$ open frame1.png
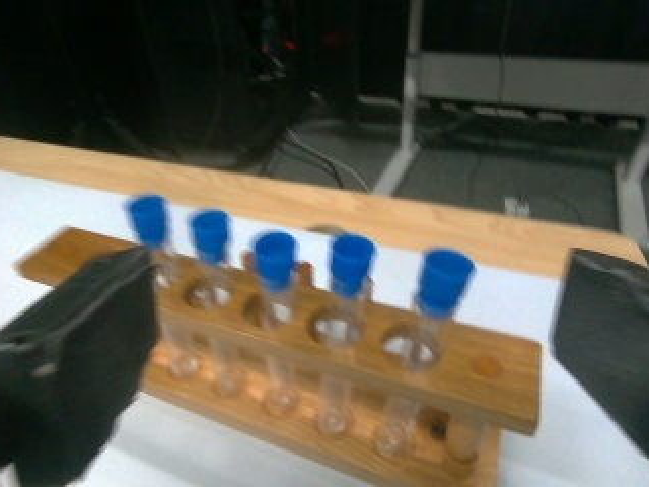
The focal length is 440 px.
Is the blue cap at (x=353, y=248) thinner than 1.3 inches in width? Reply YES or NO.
YES.
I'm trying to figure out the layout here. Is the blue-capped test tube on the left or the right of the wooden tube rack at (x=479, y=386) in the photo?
Left.
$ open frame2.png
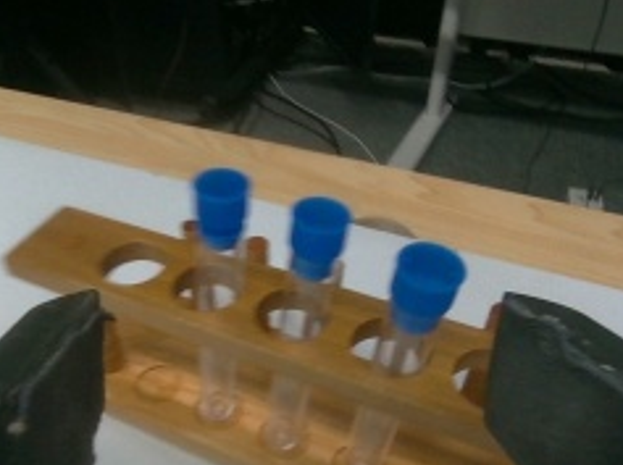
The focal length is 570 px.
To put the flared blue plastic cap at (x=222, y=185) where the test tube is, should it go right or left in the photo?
Right.
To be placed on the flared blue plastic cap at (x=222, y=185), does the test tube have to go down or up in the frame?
Up.
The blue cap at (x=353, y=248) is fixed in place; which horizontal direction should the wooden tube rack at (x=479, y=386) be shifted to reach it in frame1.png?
Left.
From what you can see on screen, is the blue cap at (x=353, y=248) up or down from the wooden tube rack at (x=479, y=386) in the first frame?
Up.
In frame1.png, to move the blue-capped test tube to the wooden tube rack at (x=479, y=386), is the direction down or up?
Down.
